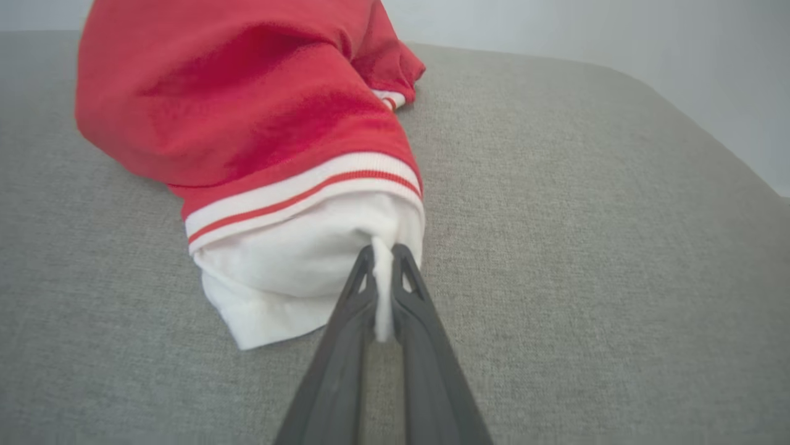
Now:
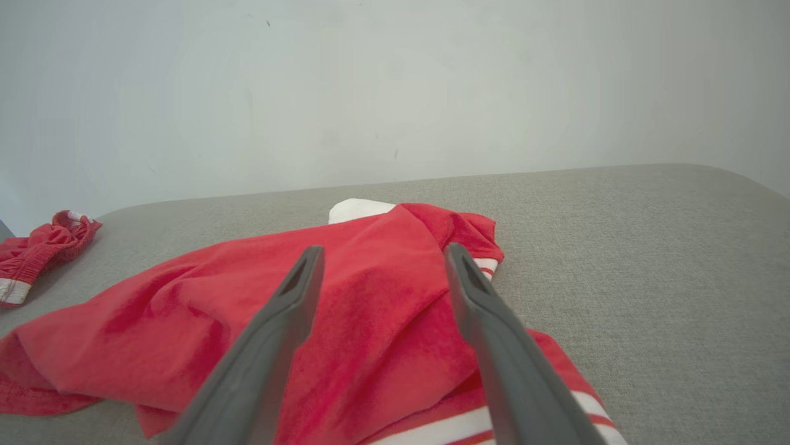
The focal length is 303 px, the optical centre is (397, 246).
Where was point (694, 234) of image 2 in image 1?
[580, 104]
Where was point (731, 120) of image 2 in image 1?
[654, 35]
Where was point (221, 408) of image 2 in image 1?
on the gripper
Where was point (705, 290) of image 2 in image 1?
[571, 141]
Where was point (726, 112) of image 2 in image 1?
[651, 26]
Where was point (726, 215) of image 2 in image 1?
[615, 97]
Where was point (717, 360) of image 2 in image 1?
[560, 188]
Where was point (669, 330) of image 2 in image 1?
[527, 163]
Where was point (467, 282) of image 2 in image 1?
on the gripper
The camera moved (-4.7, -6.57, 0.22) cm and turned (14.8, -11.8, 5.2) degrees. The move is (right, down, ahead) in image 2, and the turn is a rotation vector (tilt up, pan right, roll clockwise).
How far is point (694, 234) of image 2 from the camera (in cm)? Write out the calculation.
In image 1: (580, 104)
Lens distortion: too large to triangulate
Depth by eye ≈ 25.1 cm
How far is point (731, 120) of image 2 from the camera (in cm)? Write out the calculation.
In image 1: (654, 35)
Lens distortion: too large to triangulate
Depth by eye ≈ 46.8 cm
